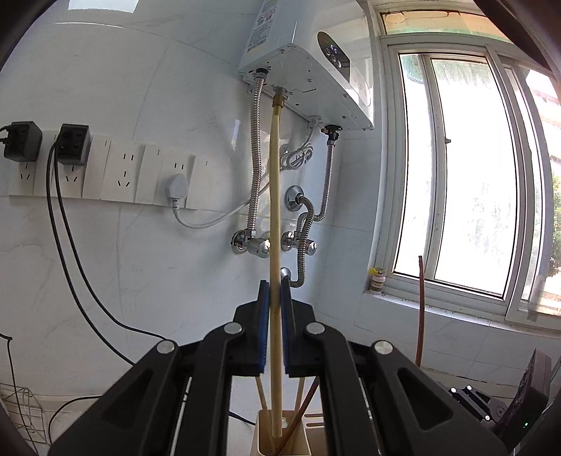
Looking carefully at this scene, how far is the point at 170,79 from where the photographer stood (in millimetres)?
252

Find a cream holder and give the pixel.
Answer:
(301, 446)

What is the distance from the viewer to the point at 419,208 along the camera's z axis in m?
0.591

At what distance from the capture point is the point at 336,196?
2.247 feet

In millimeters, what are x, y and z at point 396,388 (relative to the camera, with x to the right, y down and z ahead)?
(35, 44, 44)

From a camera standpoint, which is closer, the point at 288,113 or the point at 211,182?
the point at 211,182

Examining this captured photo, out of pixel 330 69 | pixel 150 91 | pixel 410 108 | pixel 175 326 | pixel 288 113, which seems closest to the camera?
pixel 150 91

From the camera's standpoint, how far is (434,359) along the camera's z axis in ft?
1.401

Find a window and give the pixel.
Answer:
[466,168]

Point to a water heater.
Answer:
[309, 63]

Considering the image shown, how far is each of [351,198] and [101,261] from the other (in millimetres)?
664

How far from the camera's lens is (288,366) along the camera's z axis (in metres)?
0.065

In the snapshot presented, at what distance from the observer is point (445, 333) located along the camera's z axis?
42.1 cm

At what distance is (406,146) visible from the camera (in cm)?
59.2

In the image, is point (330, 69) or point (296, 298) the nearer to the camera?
point (330, 69)

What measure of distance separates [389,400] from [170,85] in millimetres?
417

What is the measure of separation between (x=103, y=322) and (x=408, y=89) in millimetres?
1102

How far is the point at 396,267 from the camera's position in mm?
638

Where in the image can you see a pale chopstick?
[274, 210]

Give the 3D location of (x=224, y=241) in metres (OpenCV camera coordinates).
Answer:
(-0.100, 0.012, 0.404)

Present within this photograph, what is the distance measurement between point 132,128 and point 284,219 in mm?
383
